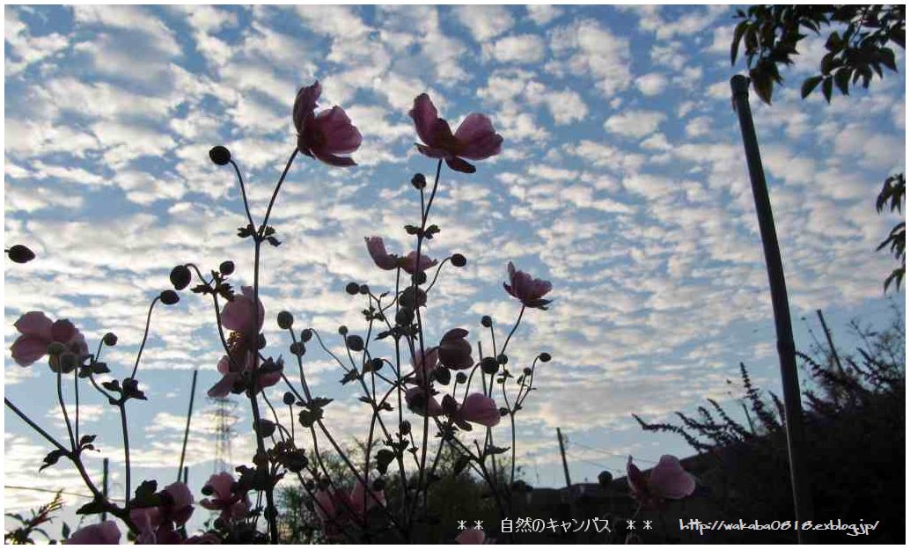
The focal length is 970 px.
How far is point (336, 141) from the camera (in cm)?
62.1
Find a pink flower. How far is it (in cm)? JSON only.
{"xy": [458, 142], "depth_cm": 67.0}
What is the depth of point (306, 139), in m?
0.612
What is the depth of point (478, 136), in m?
0.671
